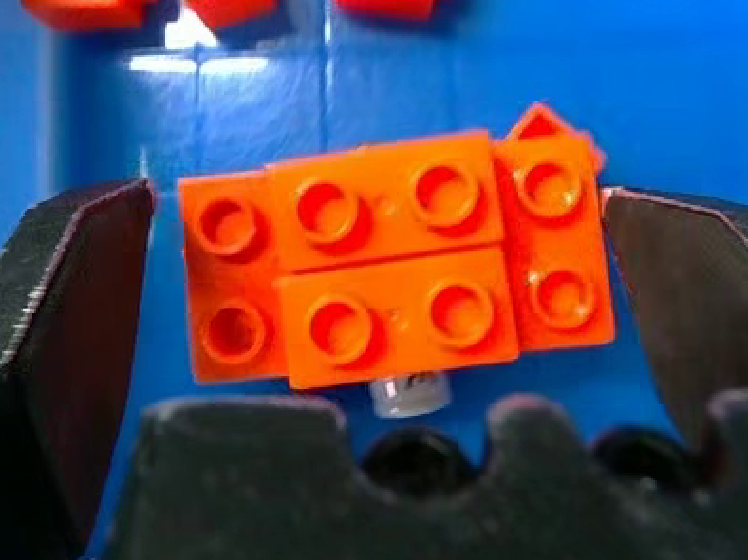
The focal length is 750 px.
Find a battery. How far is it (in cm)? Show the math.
Position in the image: (411, 393)
Edge pixels: (373, 403), (450, 390)
Size in the image = sqrt((450 - 373)**2 + (403 - 390)**2) = 78 px
True size ~ 1.4 cm
Depth = focal length * true size / size in the image = 750 * 1.4 / 78 = 13.5 cm
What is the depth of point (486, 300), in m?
0.105
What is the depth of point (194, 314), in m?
0.111
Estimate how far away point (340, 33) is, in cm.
14.5
